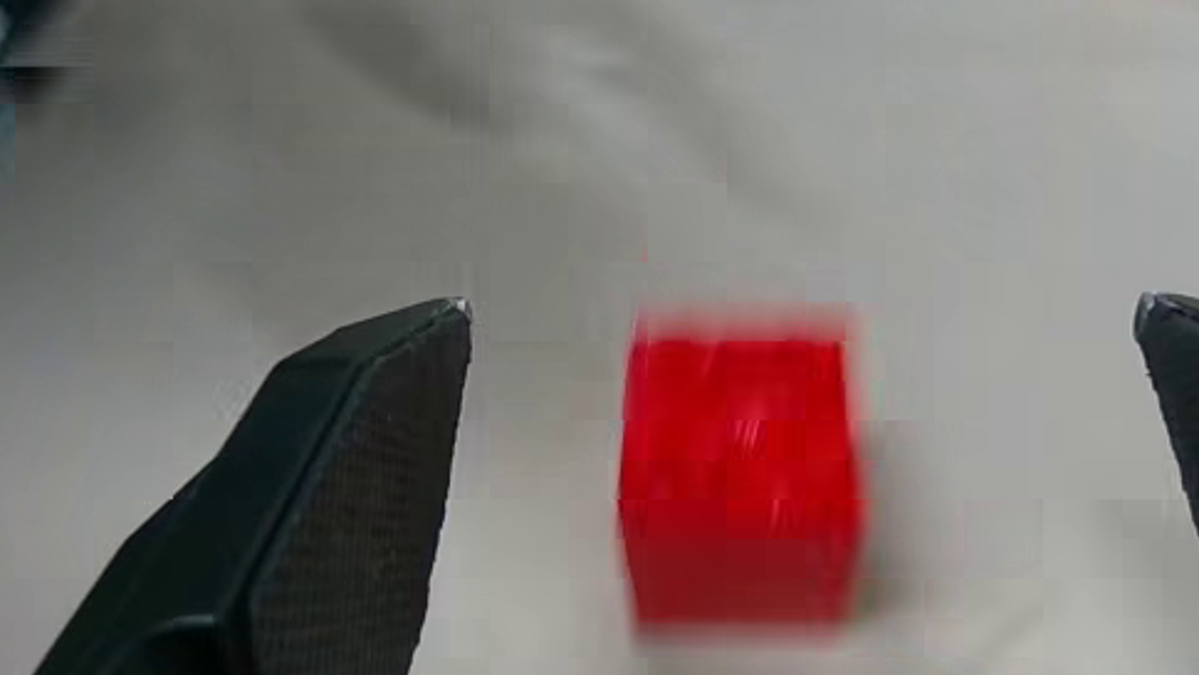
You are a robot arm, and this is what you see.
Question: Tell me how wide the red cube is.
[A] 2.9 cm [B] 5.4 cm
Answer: A

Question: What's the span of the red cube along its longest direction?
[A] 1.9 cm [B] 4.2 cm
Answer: B

